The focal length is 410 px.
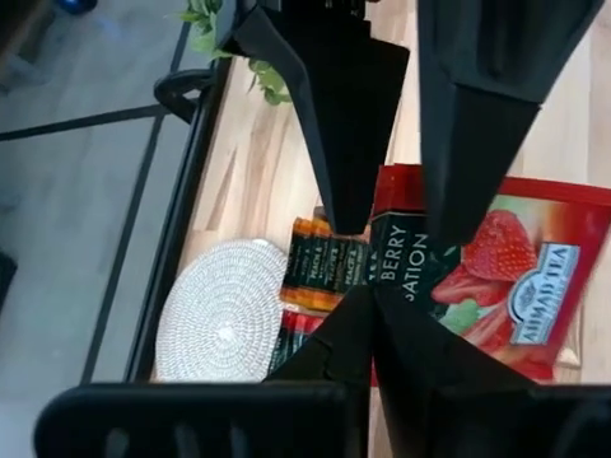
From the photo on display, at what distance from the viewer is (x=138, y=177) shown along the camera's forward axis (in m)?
2.096

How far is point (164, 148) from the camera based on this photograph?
2.042 m

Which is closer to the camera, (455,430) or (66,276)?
(455,430)

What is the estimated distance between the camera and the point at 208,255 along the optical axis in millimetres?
454

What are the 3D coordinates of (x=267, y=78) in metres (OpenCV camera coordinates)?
(-0.033, -0.135, 0.374)

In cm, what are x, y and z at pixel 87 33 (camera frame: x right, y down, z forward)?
(-146.7, -131.8, 288.6)

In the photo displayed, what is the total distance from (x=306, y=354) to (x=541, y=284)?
94 mm

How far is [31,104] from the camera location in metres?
2.998

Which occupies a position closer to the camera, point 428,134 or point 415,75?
point 428,134

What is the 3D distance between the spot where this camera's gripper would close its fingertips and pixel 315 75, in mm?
73

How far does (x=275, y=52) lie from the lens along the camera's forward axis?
0.133 meters

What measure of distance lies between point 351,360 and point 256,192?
1.310 ft

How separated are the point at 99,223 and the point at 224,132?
1908 mm

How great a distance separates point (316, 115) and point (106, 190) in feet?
7.679

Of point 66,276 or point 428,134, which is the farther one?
point 66,276

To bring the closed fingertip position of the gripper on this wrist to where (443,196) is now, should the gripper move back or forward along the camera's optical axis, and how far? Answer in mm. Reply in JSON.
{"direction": "back", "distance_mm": 20}

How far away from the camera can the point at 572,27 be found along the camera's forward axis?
0.277 ft

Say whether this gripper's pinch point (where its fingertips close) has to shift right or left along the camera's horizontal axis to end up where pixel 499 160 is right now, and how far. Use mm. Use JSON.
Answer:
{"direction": "right", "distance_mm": 25}

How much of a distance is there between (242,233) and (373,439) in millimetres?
248

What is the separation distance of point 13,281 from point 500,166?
115.53 inches

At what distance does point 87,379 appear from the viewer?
6.270 ft

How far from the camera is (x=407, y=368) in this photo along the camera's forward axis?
0.221 ft

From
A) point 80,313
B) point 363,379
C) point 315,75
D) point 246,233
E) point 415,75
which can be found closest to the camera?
point 363,379

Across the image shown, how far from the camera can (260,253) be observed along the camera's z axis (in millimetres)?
417

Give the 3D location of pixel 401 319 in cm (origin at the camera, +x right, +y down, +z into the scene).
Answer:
(1.9, 1.8, 8.1)

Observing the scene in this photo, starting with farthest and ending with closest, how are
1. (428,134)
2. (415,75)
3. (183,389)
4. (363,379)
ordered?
(415,75), (428,134), (363,379), (183,389)

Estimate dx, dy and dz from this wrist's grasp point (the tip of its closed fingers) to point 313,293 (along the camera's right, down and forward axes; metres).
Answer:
(-0.012, 0.027, 0.194)
